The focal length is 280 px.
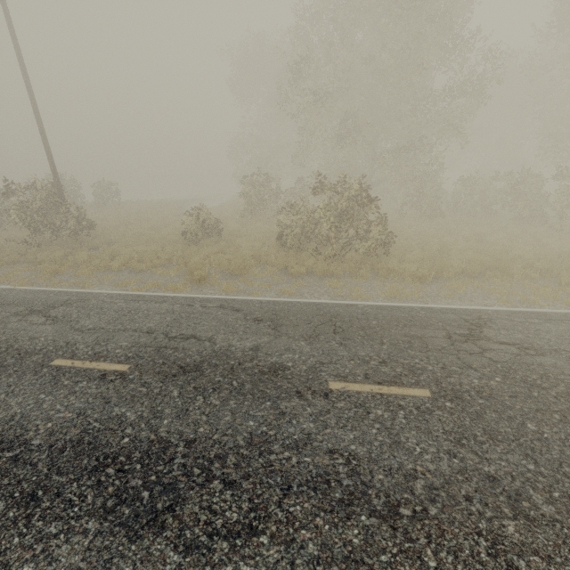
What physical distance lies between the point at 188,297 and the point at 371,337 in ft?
18.8

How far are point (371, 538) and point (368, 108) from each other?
74.6 ft

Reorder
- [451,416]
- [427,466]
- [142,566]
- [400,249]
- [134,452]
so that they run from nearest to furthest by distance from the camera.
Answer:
[142,566] < [427,466] < [134,452] < [451,416] < [400,249]

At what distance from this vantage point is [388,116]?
69.2ft

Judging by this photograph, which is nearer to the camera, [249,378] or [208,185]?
[249,378]

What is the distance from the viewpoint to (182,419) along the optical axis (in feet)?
15.4

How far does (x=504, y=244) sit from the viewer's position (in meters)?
13.0

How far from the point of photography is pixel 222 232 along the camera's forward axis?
16.3 meters

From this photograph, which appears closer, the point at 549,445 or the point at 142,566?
the point at 142,566

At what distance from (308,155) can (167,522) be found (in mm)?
23861

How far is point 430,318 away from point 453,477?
4393 mm

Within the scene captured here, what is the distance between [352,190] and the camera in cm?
1082

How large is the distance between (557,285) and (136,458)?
42.0 ft

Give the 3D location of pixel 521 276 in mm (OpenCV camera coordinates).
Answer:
(8388, -300, 10109)

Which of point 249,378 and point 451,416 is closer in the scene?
point 451,416

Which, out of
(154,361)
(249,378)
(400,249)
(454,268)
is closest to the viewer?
(249,378)

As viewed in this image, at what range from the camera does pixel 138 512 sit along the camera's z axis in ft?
11.5

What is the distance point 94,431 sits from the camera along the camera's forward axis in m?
4.52

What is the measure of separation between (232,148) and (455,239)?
28.4 metres

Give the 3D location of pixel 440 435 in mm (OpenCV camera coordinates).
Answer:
(2343, 2263, 4297)

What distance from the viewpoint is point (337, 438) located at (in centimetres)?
429

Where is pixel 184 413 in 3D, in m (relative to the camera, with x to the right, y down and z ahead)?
(-1.68, 2.16, 4.78)
